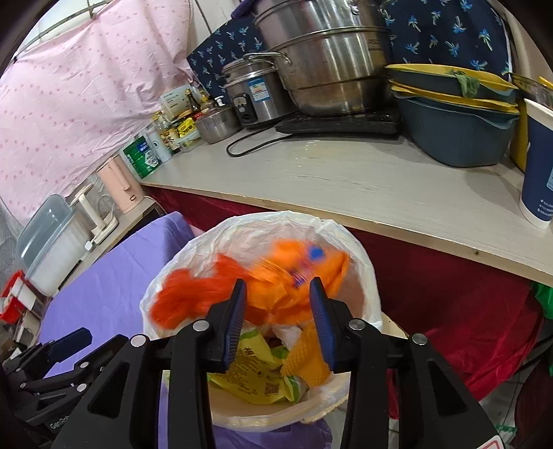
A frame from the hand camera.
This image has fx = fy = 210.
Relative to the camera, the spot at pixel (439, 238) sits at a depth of 16 centimetres.
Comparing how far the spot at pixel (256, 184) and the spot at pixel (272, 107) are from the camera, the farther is the spot at pixel (272, 107).
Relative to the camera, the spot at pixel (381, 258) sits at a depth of 24 centimetres.
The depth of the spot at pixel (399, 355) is 6 centimetres.
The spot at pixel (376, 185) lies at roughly 25 centimetres from the camera.
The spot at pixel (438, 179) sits 22 centimetres from the camera.
